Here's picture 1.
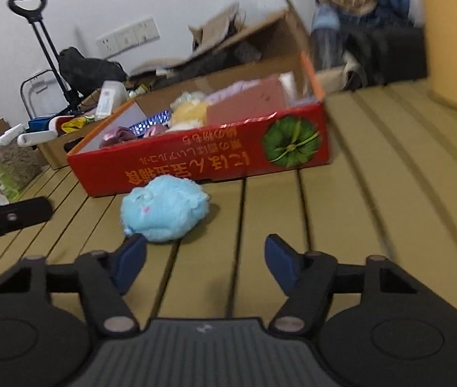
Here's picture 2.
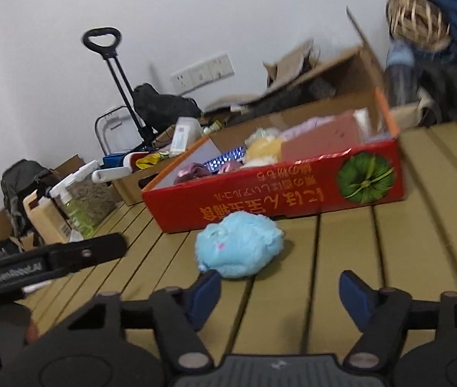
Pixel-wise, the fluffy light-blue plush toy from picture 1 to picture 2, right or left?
right
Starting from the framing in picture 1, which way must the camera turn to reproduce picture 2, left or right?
left
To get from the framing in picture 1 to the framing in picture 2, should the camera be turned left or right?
left
